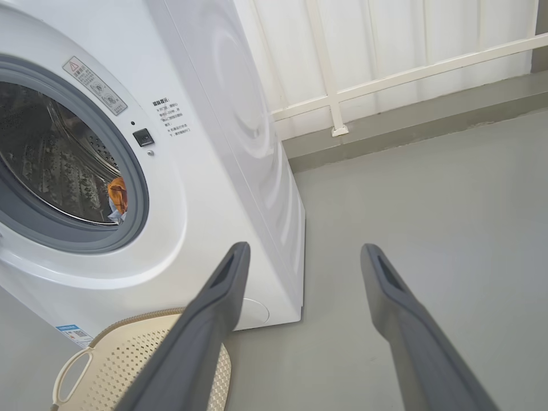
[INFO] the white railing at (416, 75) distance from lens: 39.3 in
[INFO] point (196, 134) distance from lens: 14.3 in
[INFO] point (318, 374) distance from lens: 19.1 in
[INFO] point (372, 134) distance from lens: 40.9 in
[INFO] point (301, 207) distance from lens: 32.4 in
